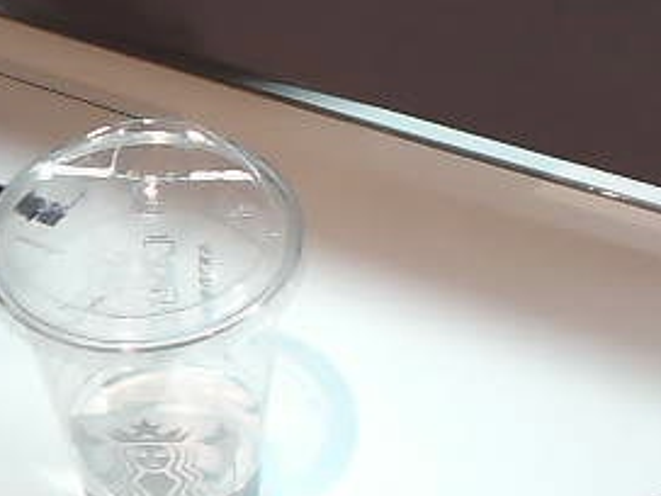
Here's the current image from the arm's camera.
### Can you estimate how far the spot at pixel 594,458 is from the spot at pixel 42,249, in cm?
24.4 cm

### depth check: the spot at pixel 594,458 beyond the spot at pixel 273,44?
no

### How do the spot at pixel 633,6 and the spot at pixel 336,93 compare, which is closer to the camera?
the spot at pixel 633,6

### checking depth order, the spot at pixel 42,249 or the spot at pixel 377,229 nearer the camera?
the spot at pixel 42,249

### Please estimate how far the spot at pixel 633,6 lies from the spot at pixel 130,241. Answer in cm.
25.6 cm

